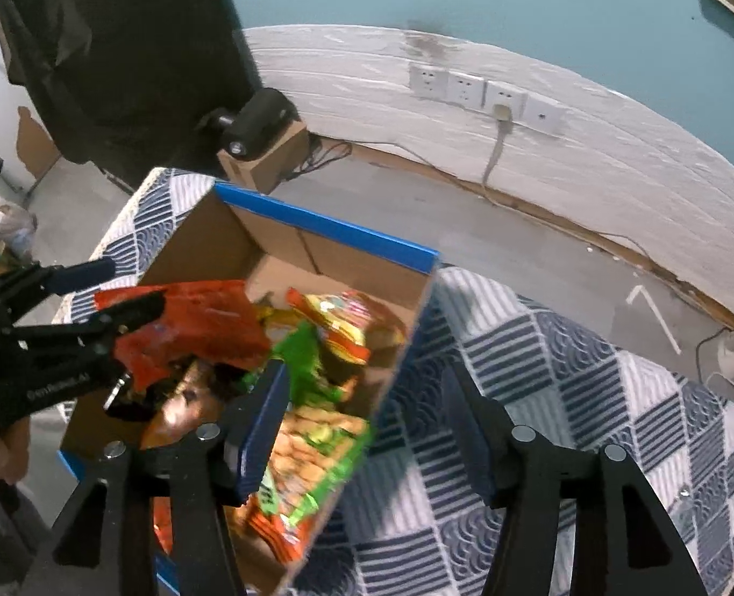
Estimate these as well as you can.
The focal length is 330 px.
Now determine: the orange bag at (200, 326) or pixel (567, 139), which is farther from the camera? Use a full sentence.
Between the orange bag at (200, 326) and pixel (567, 139), the greater distance from the camera belongs to pixel (567, 139).
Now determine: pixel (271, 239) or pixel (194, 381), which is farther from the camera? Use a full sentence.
Between pixel (271, 239) and pixel (194, 381), the greater distance from the camera belongs to pixel (271, 239).
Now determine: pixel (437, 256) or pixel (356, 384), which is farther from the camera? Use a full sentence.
Between pixel (437, 256) and pixel (356, 384), the greater distance from the camera belongs to pixel (356, 384).
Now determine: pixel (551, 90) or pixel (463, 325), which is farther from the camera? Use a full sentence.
Between pixel (551, 90) and pixel (463, 325), the greater distance from the camera belongs to pixel (551, 90).
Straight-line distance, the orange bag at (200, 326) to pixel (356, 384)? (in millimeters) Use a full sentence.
The estimated distance from pixel (356, 384) to the orange bag at (200, 326) is 144 mm.
